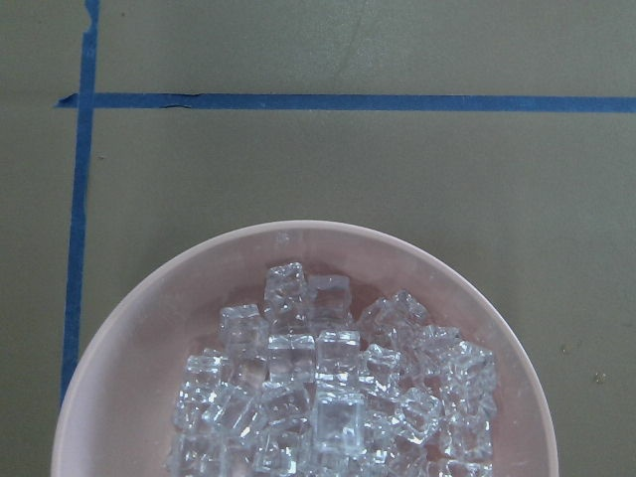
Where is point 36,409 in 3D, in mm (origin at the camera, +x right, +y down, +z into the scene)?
(-175, 107, 283)

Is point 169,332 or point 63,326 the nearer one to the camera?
point 169,332

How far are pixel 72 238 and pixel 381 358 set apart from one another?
0.205 m

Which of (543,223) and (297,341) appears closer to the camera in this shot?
(297,341)

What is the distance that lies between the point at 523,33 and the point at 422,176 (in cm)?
11.7

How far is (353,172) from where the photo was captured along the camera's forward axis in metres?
0.293

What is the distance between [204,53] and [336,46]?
0.283 feet

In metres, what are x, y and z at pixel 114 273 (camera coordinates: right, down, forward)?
(-0.128, 0.023, 0.289)

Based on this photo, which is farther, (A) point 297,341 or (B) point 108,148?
(B) point 108,148

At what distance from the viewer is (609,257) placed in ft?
0.951

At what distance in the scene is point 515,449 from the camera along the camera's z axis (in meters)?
0.205

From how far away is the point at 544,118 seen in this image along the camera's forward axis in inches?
11.66

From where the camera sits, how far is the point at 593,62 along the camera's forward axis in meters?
0.299

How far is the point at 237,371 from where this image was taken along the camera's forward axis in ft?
0.802

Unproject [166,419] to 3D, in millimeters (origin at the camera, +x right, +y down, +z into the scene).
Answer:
(-81, 98, 245)

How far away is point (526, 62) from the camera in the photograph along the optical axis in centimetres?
29.9

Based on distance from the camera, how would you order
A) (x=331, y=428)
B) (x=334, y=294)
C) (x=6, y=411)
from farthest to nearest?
1. (x=6, y=411)
2. (x=334, y=294)
3. (x=331, y=428)

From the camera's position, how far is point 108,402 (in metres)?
0.204

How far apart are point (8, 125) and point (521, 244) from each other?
1.107 feet

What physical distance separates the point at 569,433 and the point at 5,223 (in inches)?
14.85

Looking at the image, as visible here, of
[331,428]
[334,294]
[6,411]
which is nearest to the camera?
[331,428]

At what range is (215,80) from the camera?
0.977ft

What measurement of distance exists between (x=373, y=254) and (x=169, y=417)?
0.467 ft
